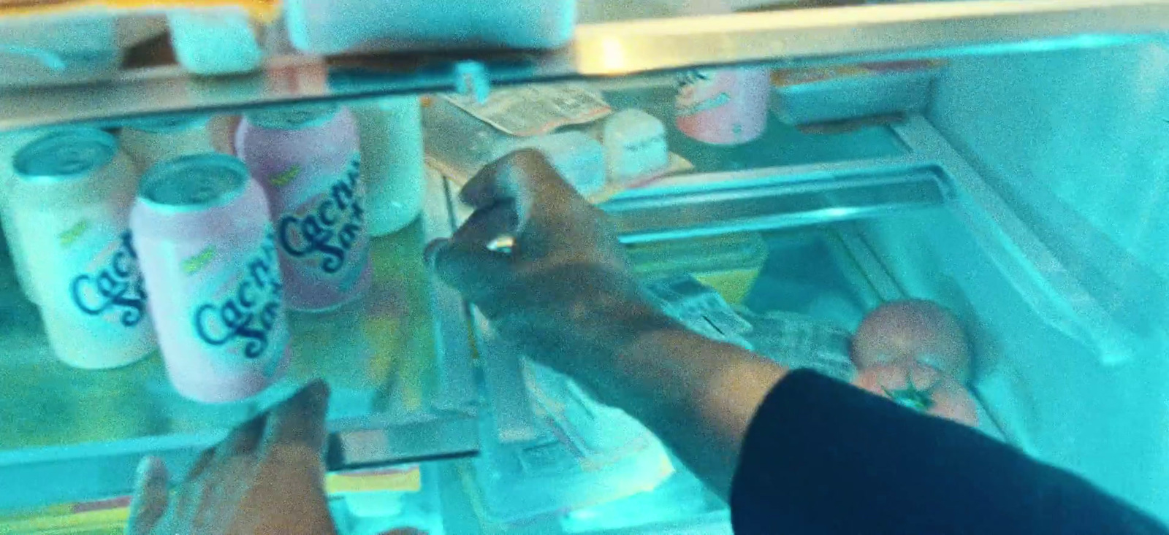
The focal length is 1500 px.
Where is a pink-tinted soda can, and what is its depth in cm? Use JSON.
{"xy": [212, 276], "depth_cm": 72.3}
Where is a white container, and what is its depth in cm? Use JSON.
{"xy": [83, 248], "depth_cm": 74.0}
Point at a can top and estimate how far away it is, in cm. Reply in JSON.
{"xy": [193, 182], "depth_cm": 73.0}
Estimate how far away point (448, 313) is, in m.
0.852
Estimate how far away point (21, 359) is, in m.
0.826
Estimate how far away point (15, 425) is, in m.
0.789
